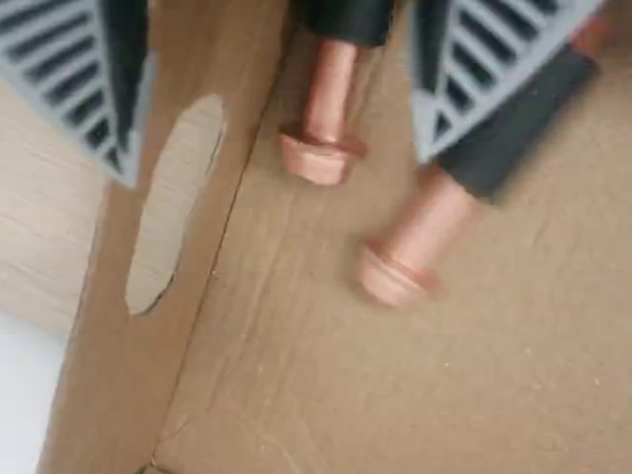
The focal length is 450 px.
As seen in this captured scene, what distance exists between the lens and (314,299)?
15.9cm

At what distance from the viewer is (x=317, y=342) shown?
0.529 ft

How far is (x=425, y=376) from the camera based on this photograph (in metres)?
0.157

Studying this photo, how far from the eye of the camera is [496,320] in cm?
15.0

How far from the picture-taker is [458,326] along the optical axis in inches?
5.99
